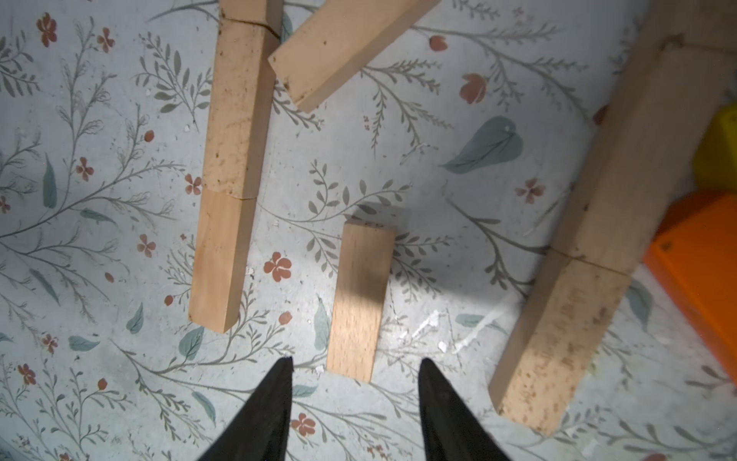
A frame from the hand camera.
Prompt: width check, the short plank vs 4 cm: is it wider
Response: nope

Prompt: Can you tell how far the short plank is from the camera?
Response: about 12.6 cm

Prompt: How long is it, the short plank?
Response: about 7.6 cm

